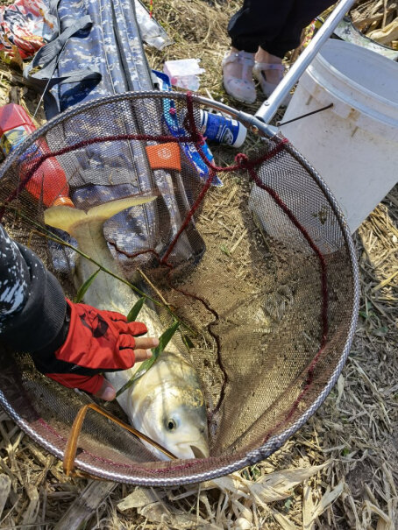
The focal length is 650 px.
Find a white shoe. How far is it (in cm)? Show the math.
Pixel: (239, 81)
Endpoints: (235, 52), (244, 102)
Apparent span = √((244 − 235)² + (102 − 52)²) = 51 px
Real span ≈ 15.3 cm
Distance from the camera = focal length × real span ÷ apparent span = 650 × 15.3 ÷ 51 = 195.0 cm
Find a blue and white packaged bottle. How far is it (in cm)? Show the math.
Pixel: (222, 129)
Endpoints: (201, 120), (245, 139)
Apparent span = √((245 − 201)² + (139 − 120)²) = 48 px
Real span ≈ 12.1 cm
Distance from the camera = focal length × real span ÷ apparent span = 650 × 12.1 ÷ 48 = 163.9 cm
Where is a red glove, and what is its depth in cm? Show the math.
Pixel: (91, 348)
Endpoints: (47, 376), (140, 322)
Apparent span = √((140 − 47)² + (376 − 322)²) = 108 px
Real span ≈ 18.2 cm
Distance from the camera = focal length × real span ÷ apparent span = 650 × 18.2 ÷ 108 = 109.5 cm
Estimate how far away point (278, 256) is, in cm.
137.8
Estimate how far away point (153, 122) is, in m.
1.28
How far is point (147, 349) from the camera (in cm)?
125.4
